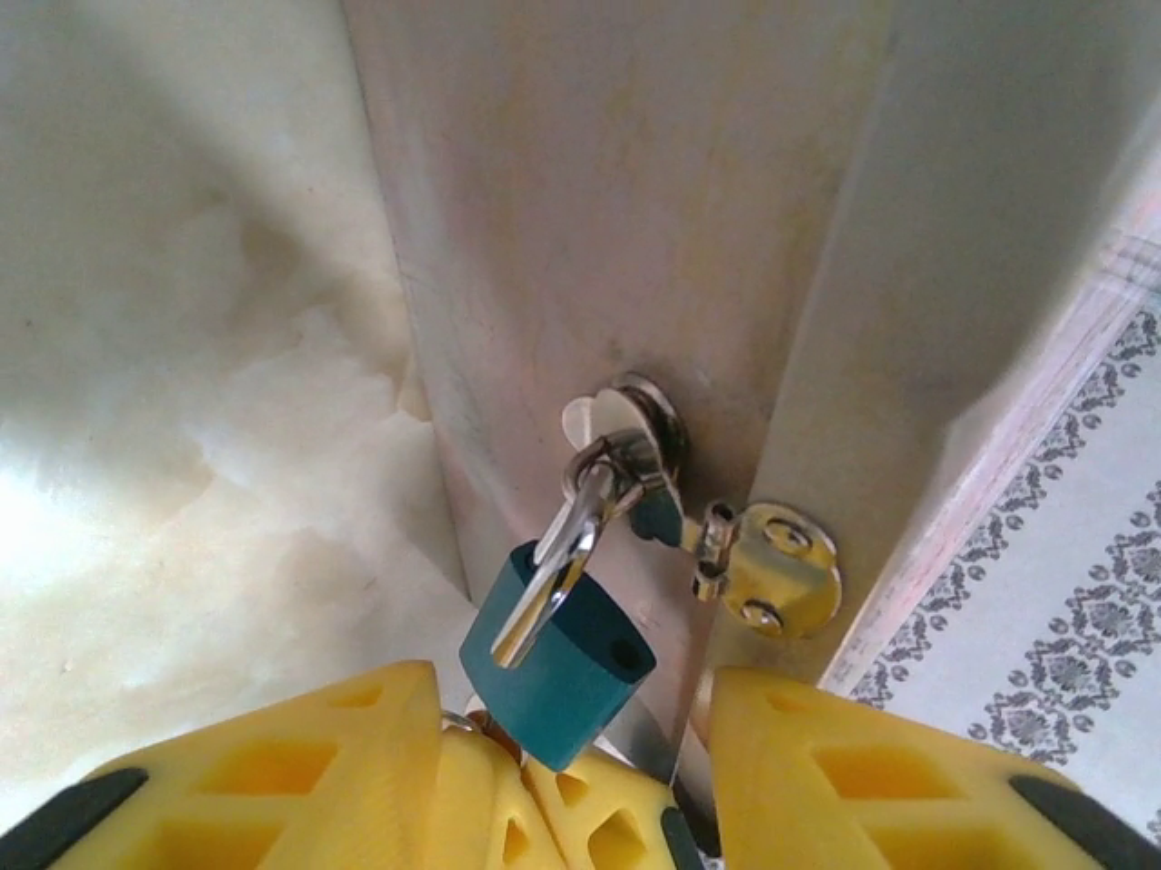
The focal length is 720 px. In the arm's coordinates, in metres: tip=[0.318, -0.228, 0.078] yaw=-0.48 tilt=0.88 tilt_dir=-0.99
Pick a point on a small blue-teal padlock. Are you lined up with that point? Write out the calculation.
Small blue-teal padlock: pixel (559, 662)
Spot straight below the gripper: (526, 656)
Offset right in the picture ≈ 0.003 m
Offset up in the picture ≈ -0.001 m
Picture right, in the arm's axes = (cos(yaw), sin(yaw)) = (cos(-0.48), sin(-0.48)) = (0.887, -0.462)
Picture up, in the arm's axes = (-sin(yaw), cos(yaw)) = (0.462, 0.887)
Move = offset right * picture right + offset up * picture up = 0.003 * (0.887, -0.462) + (-0.001) * (0.462, 0.887) = (0.002, -0.002) m
New position = tip + move = (0.318, -0.228) + (0.002, -0.002) = (0.320, -0.230) m
Length of the move = sqrt(0.002^2 + (-0.002)^2) = 0.003 m
Lined up (within 0.02 m)? 0.003 < 0.02, so yes
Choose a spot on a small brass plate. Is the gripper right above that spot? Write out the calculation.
Small brass plate: pixel (777, 566)
Spot straight below the gripper: (526, 656)
Offset right in the picture ≈ 0.018 m
Offset up in the picture ≈ 0.026 m
Picture right, in the arm's axes = (cos(yaw), sin(yaw)) = (cos(-0.48), sin(-0.48)) = (0.887, -0.462)
Picture up, in the arm's axes = (-sin(yaw), cos(yaw)) = (0.462, 0.887)
Move = offset right * picture right + offset up * picture up = 0.018 * (0.887, -0.462) + 0.026 * (0.462, 0.887) = (0.028, 0.015) m
New position = tip + move = (0.318, -0.228) + (0.028, 0.015) = (0.346, -0.213) m
Length of the move = sqrt(0.028^2 + 0.015^2) = 0.032 m
Lined up (within 0.02 m)? 0.032 >= 0.02, so no
